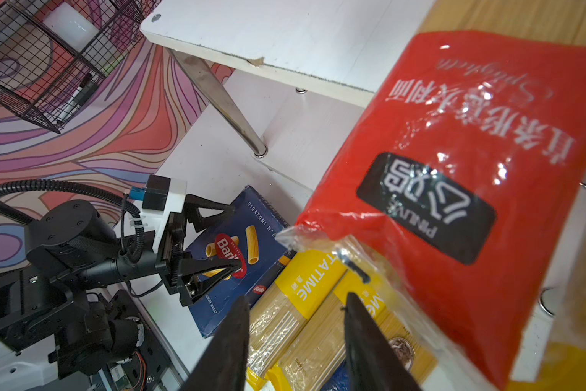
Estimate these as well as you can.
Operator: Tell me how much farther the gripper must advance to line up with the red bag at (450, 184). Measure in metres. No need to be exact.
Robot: 0.01 metres
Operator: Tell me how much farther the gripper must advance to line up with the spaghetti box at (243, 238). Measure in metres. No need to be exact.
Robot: 0.28 metres
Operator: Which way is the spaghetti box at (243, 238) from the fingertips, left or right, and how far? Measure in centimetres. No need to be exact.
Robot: Left 8 centimetres
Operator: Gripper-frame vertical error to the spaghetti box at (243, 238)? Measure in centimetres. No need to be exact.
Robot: Down 23 centimetres
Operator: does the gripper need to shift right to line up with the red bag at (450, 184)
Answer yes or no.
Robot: Yes
